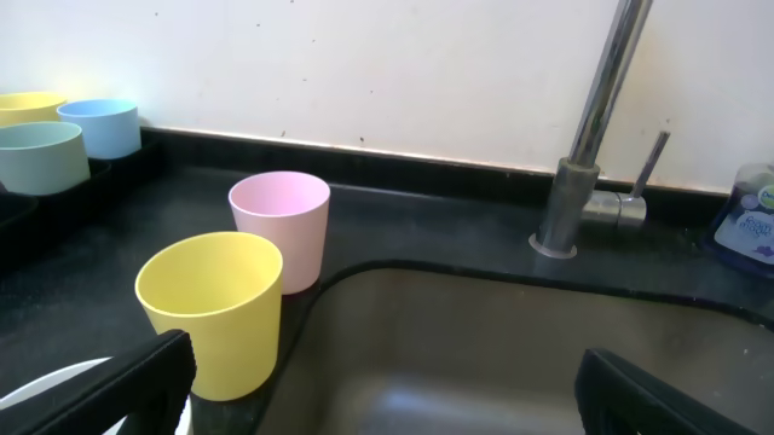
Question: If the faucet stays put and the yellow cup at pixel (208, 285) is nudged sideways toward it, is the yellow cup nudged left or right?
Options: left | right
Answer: right

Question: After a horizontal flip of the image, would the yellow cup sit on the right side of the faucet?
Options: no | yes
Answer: yes

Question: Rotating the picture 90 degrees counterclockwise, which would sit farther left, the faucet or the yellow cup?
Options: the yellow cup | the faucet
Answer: the faucet

